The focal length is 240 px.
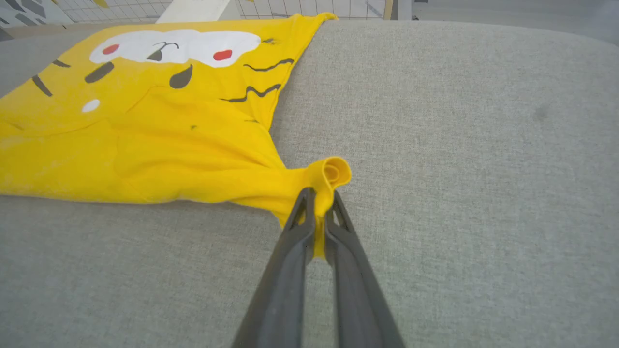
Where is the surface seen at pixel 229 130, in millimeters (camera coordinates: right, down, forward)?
(-59, -30, 174)

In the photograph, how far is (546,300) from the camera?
0.126 metres

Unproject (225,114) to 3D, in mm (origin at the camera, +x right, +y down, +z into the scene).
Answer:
(-66, -44, 183)

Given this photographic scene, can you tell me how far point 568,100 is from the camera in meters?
0.183

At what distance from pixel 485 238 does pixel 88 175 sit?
28.1 cm

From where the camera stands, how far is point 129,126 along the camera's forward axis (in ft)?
0.644

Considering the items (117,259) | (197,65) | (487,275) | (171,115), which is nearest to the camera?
(487,275)

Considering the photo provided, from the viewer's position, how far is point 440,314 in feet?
0.424

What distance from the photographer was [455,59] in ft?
0.705

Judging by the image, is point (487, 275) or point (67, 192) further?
point (67, 192)

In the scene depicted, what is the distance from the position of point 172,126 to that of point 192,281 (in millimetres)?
116

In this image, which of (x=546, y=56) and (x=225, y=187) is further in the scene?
(x=546, y=56)

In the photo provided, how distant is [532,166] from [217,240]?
8.73 inches

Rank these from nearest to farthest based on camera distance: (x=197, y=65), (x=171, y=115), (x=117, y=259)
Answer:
(x=117, y=259), (x=171, y=115), (x=197, y=65)

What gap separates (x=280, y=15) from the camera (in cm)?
74.2

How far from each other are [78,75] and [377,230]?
0.355 metres

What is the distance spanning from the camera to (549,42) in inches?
8.65

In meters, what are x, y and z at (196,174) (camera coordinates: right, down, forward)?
(-0.078, 0.001, 0.162)

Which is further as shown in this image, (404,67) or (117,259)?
(404,67)

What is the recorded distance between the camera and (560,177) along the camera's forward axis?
0.156 metres

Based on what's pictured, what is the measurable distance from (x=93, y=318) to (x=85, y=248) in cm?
5.0

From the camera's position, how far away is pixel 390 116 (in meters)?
0.190

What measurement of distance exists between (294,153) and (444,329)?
142 mm
